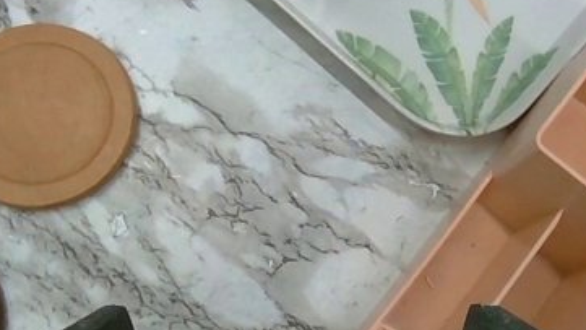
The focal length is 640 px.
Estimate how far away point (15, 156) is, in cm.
29.3
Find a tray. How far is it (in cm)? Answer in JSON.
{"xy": [447, 7], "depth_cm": 32.8}
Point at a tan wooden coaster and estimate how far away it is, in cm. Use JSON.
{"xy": [39, 114], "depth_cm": 29.7}
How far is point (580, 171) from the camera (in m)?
0.32
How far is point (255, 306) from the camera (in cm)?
29.9
